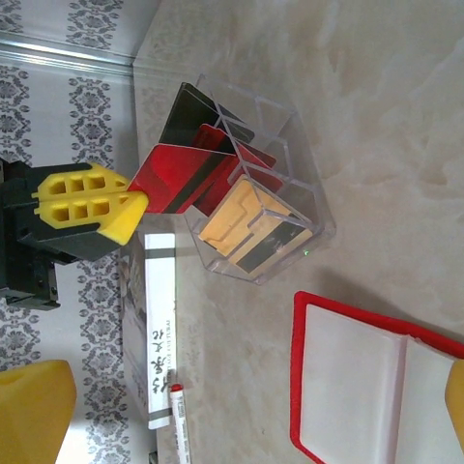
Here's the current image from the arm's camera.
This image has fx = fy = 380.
> How far forward until the jaws are level with the red credit card at pixel column 177, row 179?
(A) 173 mm (B) 263 mm
(A) 173 mm
> Which way to the red credit card at pixel column 177, row 179 from the tool tip, left or right?
(A) left (B) right
(A) left
